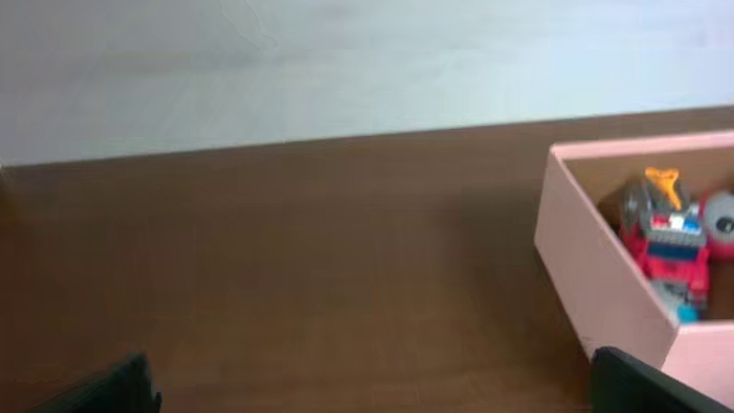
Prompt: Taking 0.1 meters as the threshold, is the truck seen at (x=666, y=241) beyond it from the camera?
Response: yes

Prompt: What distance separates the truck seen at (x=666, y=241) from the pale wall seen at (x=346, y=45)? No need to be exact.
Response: approx. 0.42 meters

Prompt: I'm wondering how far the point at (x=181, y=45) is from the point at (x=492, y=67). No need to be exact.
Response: approx. 0.40 meters

